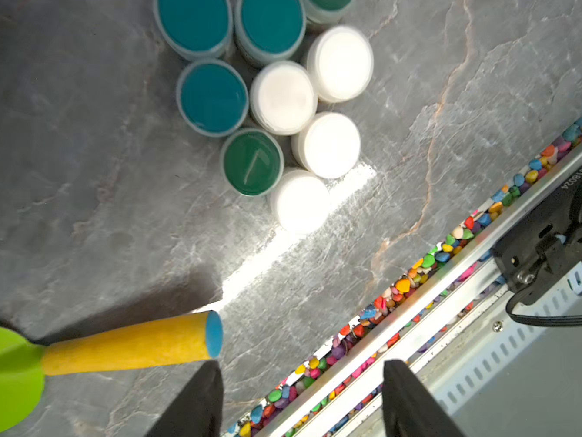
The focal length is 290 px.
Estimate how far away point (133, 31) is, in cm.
15.1
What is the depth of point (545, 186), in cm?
24.4
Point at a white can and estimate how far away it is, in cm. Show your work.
Pixel: (282, 96)
Endpoints: (260, 125), (306, 71)
Size in pixels = sqrt((306 - 260)^2 + (125 - 71)^2) = 71 px
Actual size: about 3.4 cm
Depth = focal length * actual size / size in pixels = 290 * 3.4 / 71 = 13.9 cm
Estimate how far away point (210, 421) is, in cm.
8.6
